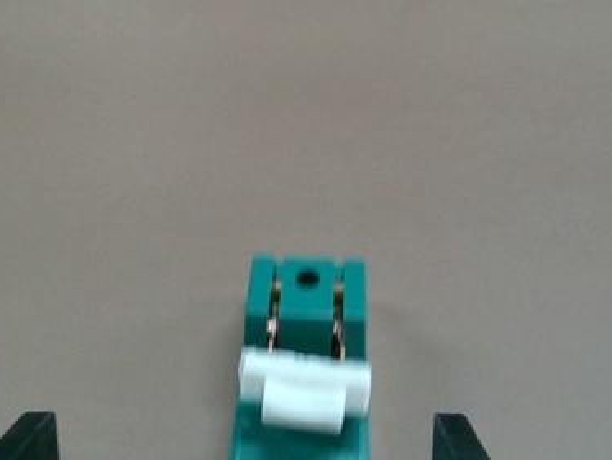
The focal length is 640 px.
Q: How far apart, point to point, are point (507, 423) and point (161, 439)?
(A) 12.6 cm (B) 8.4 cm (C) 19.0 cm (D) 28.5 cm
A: (A) 12.6 cm
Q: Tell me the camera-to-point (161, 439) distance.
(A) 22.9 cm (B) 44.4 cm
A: (A) 22.9 cm
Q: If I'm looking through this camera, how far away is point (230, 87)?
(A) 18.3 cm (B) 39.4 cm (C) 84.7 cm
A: (B) 39.4 cm
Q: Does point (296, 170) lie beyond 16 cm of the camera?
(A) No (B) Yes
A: (B) Yes
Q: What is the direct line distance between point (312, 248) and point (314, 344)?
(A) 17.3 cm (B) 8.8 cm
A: (B) 8.8 cm
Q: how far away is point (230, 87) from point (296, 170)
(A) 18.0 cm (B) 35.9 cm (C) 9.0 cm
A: (C) 9.0 cm
